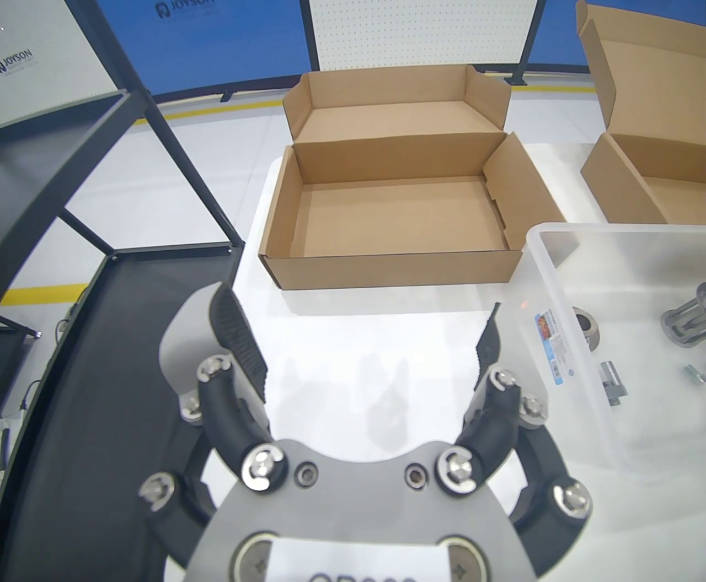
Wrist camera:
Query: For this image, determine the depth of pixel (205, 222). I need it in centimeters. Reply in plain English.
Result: In camera coordinates, pixel (205, 222) has a depth of 118.0 cm.
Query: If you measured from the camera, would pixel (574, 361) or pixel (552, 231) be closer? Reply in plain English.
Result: Of pixel (574, 361) and pixel (552, 231), the shallower in depth is pixel (574, 361).
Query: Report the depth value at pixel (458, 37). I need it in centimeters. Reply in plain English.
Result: From the lens, pixel (458, 37) is about 120.2 cm away.
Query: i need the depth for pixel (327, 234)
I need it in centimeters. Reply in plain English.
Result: Along the camera's viewing axis, pixel (327, 234) is 36.9 cm out.
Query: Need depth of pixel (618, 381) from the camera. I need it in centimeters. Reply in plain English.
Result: In this image, the depth of pixel (618, 381) is roughly 22.9 cm.
